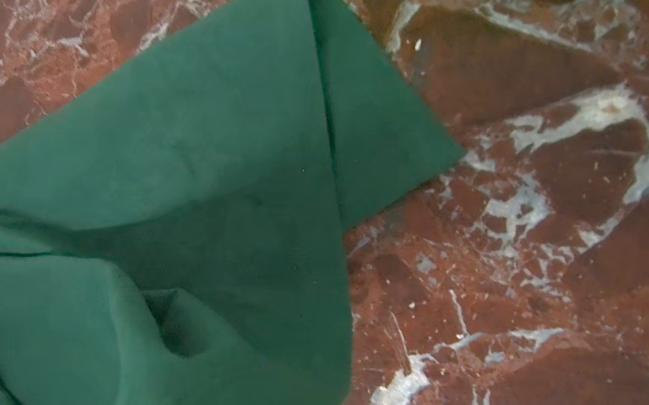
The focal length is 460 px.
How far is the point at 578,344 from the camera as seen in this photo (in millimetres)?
241

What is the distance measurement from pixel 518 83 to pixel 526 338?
0.378 feet

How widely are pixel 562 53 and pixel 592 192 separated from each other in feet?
0.213

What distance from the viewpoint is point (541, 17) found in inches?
10.72

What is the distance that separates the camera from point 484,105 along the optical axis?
26.5 centimetres

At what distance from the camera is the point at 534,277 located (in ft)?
0.813

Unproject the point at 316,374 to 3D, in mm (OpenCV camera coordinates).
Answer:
(-6, 81, 236)

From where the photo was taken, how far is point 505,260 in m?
0.250

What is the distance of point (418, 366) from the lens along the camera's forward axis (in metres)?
0.242

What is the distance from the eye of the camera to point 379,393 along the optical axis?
0.788 ft

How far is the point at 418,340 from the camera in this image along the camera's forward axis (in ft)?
0.802

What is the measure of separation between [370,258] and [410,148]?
57 mm

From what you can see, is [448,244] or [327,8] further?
[327,8]

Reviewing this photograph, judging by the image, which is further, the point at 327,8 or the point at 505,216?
the point at 327,8

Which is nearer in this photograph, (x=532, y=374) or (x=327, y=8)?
(x=532, y=374)

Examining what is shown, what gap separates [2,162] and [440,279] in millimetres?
269

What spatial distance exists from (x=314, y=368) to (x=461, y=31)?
181mm

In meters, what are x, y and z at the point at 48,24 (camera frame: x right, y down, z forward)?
(-0.201, -0.126, 0.301)

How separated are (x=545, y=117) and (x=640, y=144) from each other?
0.122 ft

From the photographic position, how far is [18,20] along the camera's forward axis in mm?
304

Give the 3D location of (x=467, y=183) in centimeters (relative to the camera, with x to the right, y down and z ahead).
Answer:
(6.5, -0.8, 25.8)
